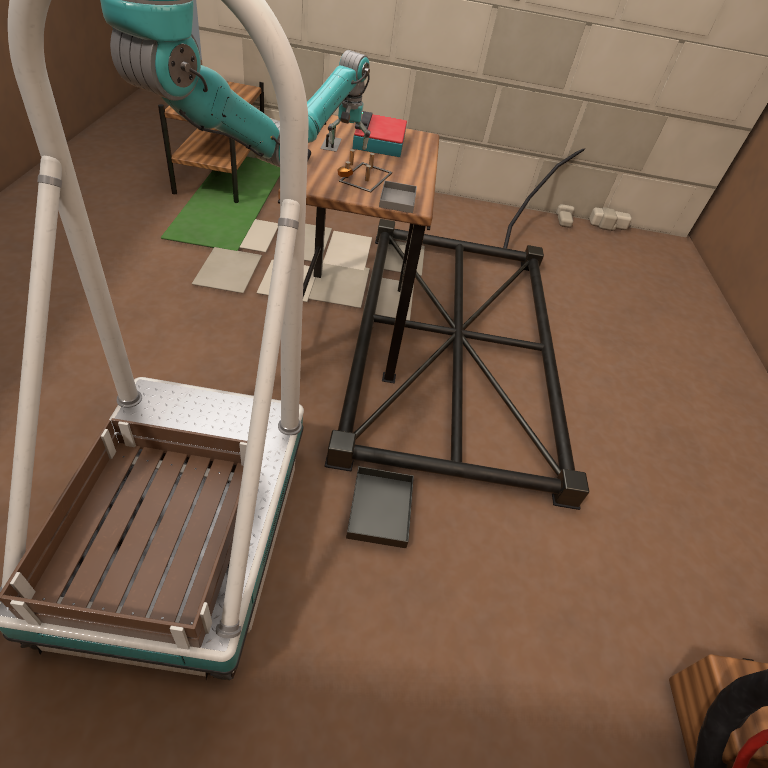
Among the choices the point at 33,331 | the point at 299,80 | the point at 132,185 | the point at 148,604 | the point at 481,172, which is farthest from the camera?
the point at 481,172

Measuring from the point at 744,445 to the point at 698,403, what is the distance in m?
0.254

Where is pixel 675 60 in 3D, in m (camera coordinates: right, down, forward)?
(1.569, -1.741, 2.884)

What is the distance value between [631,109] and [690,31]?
423 millimetres

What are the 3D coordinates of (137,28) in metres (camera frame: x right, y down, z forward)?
(-0.415, -0.599, 0.903)

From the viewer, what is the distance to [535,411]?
2264 mm

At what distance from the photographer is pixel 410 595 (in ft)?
5.395

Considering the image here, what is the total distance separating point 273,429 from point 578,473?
1.086 m

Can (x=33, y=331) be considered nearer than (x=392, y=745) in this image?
Yes

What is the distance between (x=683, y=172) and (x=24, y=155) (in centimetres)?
385.7

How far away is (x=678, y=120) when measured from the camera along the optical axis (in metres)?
3.088

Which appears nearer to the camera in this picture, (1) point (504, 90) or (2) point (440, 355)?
(2) point (440, 355)

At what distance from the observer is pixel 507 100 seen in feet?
10.185

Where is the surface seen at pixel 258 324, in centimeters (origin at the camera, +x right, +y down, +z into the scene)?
(-56.4, -26.7, 240.9)

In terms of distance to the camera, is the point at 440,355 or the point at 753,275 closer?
the point at 440,355

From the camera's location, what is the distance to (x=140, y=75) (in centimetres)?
96.8

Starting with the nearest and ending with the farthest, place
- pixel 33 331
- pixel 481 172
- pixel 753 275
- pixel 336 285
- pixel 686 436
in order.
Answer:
pixel 33 331, pixel 686 436, pixel 336 285, pixel 753 275, pixel 481 172

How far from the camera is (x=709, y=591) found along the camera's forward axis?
5.875ft

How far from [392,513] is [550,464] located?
2.079 feet

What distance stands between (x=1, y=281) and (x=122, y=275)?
1.613ft

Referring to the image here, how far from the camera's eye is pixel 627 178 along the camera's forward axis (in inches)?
131.68

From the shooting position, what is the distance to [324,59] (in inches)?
120.44

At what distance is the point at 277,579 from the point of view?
1.623 metres
